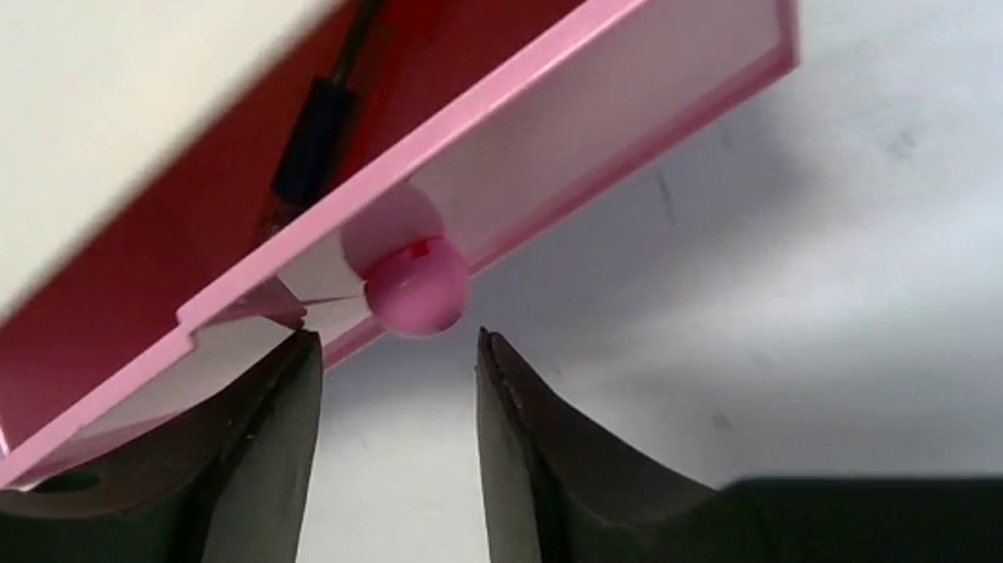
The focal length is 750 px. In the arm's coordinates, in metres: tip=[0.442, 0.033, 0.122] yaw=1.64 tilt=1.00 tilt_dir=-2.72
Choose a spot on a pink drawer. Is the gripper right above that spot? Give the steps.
Pink drawer: pixel (581, 48)
Going straight down, the gripper lands at: (565, 325)
Gap right in the picture ≈ 0.049 m
Gap up in the picture ≈ 0.043 m
Picture right, in the arm's axes = (cos(yaw), sin(yaw)) = (cos(1.64), sin(1.64)) = (-0.069, 0.998)
Picture up, in the arm's axes = (-sin(yaw), cos(yaw)) = (-0.998, -0.069)
Move = gap right × picture right + gap up × picture up = 0.049 × (-0.069, 0.998) + 0.043 × (-0.998, -0.069) = (-0.046, 0.046) m
New position = tip + move = (0.442, 0.033) + (-0.046, 0.046) = (0.396, 0.079) m
Length of the move = √((-0.046)² + 0.046²) = 0.065 m
Lined up (within 0.02 m)? 0.065 ≥ 0.02, so no
